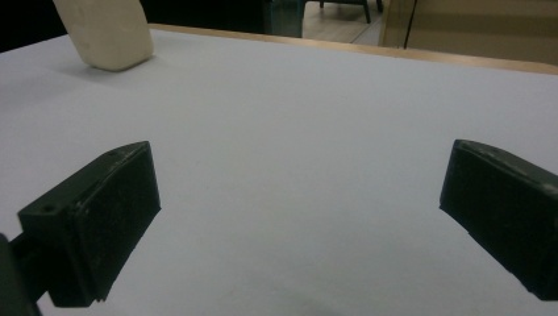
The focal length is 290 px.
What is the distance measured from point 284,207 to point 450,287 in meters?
0.098

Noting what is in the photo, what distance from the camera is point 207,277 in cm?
15.2

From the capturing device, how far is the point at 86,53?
38.3 cm

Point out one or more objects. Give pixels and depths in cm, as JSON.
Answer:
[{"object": "cup", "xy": [104, 33], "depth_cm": 35.4}]

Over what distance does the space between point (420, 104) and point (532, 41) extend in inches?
54.40

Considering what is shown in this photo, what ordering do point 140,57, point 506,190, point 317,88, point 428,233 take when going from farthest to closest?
1. point 140,57
2. point 317,88
3. point 428,233
4. point 506,190

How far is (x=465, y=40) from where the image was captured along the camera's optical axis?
1310 millimetres

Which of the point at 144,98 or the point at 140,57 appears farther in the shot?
the point at 140,57

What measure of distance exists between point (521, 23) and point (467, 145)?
5.109ft

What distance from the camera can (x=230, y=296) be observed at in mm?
142

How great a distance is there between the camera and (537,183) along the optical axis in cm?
6.3

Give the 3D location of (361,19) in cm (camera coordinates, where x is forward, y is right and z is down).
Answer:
(326.6, 94.9, -159.1)

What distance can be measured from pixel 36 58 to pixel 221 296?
0.522 m

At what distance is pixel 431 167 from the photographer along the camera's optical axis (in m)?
0.207

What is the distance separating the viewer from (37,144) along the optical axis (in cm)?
25.9

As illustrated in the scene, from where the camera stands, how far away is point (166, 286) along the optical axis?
0.149m

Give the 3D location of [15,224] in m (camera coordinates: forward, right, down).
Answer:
(0.187, -0.173, 0.044)

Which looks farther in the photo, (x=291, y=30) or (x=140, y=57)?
(x=291, y=30)
